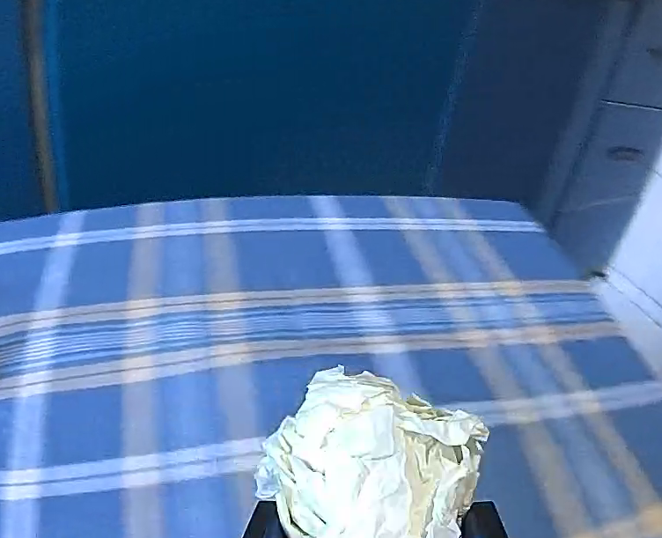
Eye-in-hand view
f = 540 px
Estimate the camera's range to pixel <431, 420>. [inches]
4.2 inches or so.
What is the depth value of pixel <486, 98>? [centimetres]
Close to 69.5 centimetres.
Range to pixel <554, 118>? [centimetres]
About 80.3 centimetres.
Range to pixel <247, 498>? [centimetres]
Estimated at 17.3 centimetres.
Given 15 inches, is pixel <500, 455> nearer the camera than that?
yep
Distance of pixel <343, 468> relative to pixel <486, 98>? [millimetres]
The distance is about 689 millimetres.
